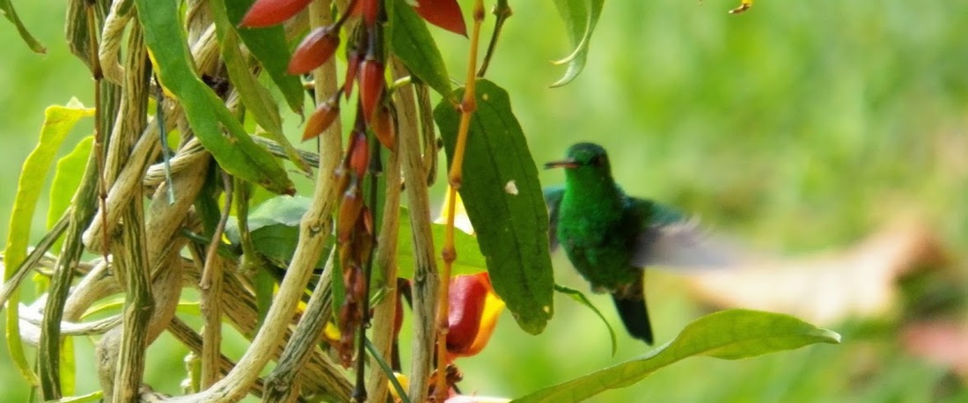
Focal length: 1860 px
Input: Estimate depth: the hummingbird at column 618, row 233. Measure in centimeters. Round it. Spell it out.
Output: seventy-three centimetres
